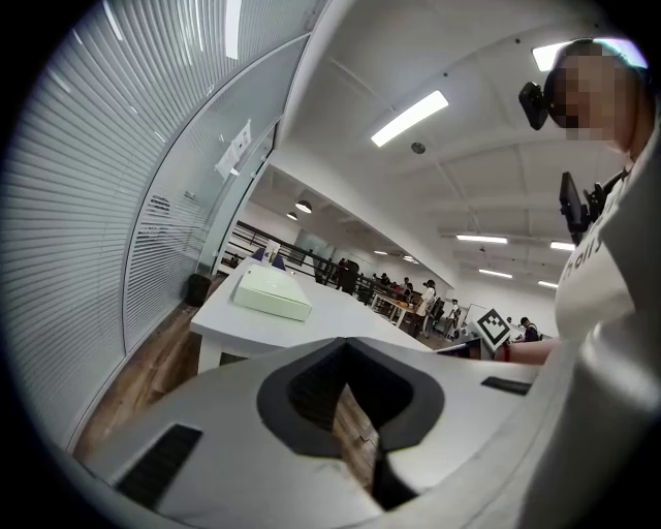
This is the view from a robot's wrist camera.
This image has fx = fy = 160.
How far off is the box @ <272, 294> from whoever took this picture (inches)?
Roughly 18.4 inches from the viewpoint.

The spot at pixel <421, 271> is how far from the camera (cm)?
About 500.0 centimeters from the camera.

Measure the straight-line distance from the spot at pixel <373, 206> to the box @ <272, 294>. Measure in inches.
Estimated: 127.3 inches.

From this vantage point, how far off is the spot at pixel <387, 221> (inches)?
The spot at pixel <387, 221> sits about 136.3 inches away.

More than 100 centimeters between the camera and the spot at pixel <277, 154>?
Yes

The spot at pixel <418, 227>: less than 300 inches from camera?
Yes

